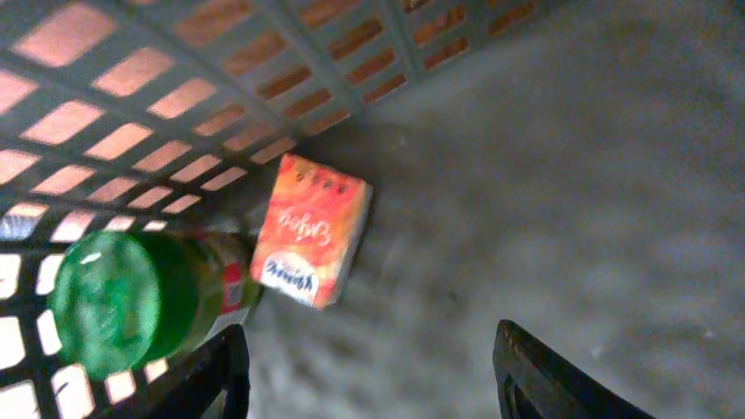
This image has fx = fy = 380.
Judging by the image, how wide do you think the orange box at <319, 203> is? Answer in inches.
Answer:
2.1 inches
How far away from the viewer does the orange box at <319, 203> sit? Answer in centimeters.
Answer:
20.5 centimeters
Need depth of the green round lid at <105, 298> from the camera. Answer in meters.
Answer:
0.171 meters
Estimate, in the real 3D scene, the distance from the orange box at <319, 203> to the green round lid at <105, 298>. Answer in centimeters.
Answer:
10.9 centimeters
